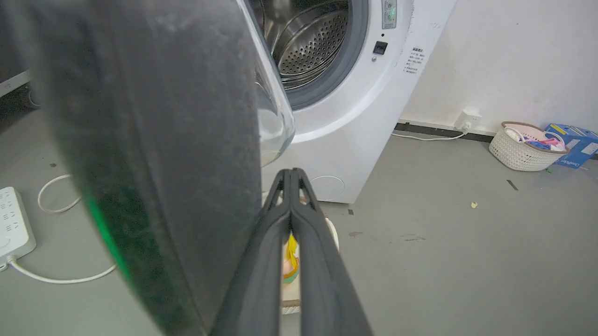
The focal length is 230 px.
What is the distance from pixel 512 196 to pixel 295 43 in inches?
41.94

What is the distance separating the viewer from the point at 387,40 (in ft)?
1.39

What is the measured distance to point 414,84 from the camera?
0.46 metres

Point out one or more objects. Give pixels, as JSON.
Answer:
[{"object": "blue box", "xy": [573, 146]}]

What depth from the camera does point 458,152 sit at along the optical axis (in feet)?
3.61

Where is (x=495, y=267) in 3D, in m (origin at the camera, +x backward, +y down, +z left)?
(-0.653, 0.314, -0.599)

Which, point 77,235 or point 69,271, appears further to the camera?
point 77,235

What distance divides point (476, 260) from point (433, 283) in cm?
19.1

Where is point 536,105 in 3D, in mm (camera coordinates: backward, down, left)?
(-1067, -289, -1200)

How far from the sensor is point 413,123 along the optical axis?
44.89 inches

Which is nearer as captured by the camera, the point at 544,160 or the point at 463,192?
the point at 463,192

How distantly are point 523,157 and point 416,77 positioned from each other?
3.290 ft

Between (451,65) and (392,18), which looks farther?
(451,65)

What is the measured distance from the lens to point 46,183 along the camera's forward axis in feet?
2.09

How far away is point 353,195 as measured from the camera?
2.276ft

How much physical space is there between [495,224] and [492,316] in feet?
1.20

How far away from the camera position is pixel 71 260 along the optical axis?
50.3cm

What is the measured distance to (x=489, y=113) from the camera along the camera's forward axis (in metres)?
1.11
